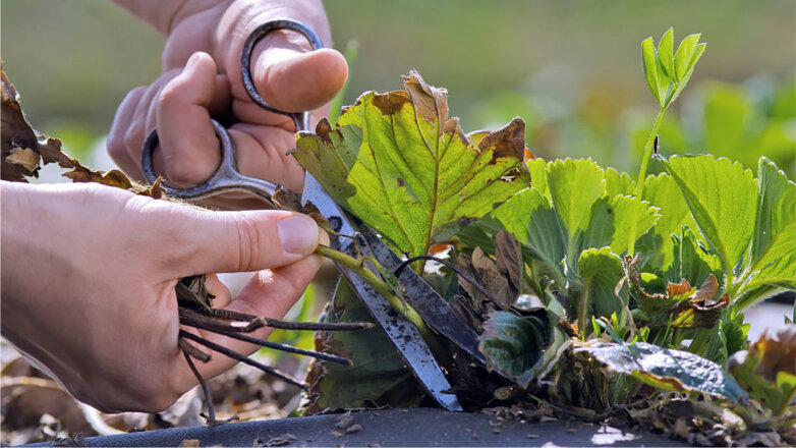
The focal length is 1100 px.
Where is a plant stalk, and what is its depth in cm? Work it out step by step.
Location: (643, 177)
Opposite edges: (628, 254), (662, 107)
Size in the image = sqrt((662 - 628)^2 + (254 - 107)^2) = 151 px
Real size ≈ 6.0 cm
Depth = focal length * real size / size in the image = 1100 * 6.0 / 151 = 43.7 cm
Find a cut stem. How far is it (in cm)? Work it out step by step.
Location: (259, 322)
Opposite edges: (181, 318), (371, 326)
Size in the image = sqrt((371 - 181)^2 + (326 - 318)^2) = 190 px
Real size ≈ 7.7 cm
Depth = focal length * real size / size in the image = 1100 * 7.7 / 190 = 44.6 cm
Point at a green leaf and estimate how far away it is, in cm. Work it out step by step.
Location: (413, 164)
Opposite edges: (295, 152), (529, 178)
Size in the image = sqrt((529 - 295)^2 + (178 - 152)^2) = 235 px
Real size ≈ 9.9 cm
Depth = focal length * real size / size in the image = 1100 * 9.9 / 235 = 46.3 cm
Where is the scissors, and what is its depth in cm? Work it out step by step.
Location: (346, 245)
Opposite edges: (212, 120), (459, 407)
Size in the image = sqrt((459 - 212)^2 + (407 - 120)^2) = 379 px
Real size ≈ 16.2 cm
Depth = focal length * real size / size in the image = 1100 * 16.2 / 379 = 47.0 cm
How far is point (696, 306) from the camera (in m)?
0.432
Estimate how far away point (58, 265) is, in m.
0.432
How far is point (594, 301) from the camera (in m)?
0.467
